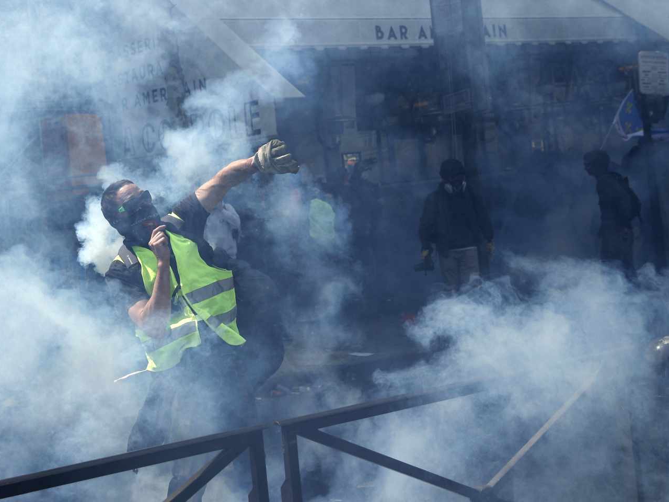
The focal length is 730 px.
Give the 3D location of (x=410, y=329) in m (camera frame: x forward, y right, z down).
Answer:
(6.12, 0.63, 0.66)

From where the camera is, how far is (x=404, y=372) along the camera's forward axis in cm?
504

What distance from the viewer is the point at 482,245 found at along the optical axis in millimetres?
6083

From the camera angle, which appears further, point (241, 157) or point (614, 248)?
point (614, 248)

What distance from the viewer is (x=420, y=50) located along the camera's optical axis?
7.20 metres

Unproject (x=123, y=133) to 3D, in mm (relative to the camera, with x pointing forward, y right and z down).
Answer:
(5271, -1515, -847)

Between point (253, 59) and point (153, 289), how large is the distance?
2.84 m

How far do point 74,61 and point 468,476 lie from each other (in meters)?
4.03

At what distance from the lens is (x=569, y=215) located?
9724 mm

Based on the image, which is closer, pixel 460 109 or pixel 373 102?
pixel 460 109

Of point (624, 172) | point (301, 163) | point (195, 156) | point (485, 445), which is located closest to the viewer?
point (485, 445)

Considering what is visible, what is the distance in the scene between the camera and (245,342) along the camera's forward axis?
3022mm

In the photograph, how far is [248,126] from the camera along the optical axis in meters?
4.71

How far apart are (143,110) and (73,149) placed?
2.84 meters

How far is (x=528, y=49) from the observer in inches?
321

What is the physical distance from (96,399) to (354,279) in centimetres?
375

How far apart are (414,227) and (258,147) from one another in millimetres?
4021

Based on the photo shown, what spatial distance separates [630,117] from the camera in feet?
25.9

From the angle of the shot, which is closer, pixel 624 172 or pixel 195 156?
pixel 195 156

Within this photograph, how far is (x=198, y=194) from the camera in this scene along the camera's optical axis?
10.4 ft

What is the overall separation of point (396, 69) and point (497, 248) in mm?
2507

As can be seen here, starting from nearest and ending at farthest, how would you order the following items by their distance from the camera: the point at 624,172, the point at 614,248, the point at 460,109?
the point at 460,109, the point at 614,248, the point at 624,172

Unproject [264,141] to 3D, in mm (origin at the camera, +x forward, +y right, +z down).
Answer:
(5018, -480, -745)
